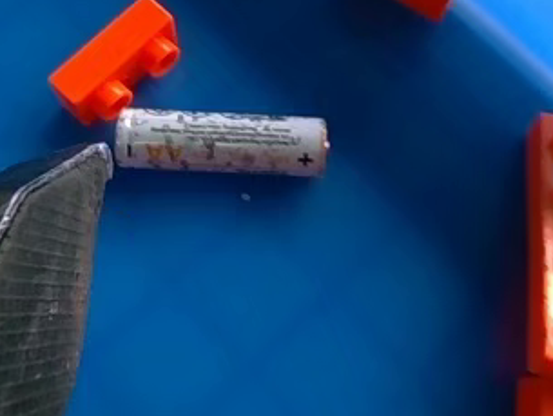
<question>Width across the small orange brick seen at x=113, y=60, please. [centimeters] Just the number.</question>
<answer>1.4</answer>
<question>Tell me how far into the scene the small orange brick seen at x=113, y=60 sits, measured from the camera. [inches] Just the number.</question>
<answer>6.3</answer>
